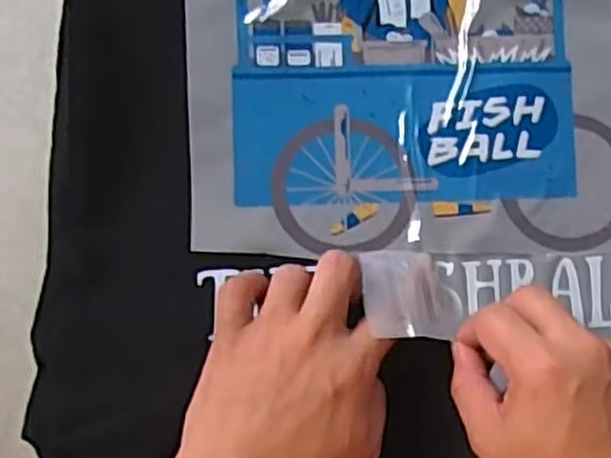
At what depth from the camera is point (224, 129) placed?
1.512 feet

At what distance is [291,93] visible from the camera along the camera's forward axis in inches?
18.06

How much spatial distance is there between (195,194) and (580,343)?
0.24 metres

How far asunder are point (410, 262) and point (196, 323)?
0.13 metres

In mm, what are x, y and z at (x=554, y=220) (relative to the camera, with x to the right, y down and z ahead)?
(151, -5, 429)

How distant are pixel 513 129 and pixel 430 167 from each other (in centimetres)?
5.6

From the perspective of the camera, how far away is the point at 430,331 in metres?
0.41

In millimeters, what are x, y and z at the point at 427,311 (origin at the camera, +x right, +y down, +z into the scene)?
(69, 47, 411)

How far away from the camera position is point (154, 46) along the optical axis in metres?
0.47

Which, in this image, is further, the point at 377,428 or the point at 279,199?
the point at 279,199

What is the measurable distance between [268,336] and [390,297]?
71 millimetres

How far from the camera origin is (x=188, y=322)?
0.44 meters

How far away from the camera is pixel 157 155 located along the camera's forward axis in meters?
0.46

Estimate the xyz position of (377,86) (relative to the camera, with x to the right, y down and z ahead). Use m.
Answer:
(0.045, -0.087, 0.452)

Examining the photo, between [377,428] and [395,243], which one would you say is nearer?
[377,428]

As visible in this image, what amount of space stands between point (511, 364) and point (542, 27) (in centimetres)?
21.6

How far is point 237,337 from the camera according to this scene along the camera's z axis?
394mm

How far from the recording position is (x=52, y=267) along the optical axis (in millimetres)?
460

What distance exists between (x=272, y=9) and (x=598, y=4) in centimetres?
19.9

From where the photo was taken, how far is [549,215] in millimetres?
429

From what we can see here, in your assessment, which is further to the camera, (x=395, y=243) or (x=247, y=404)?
(x=395, y=243)
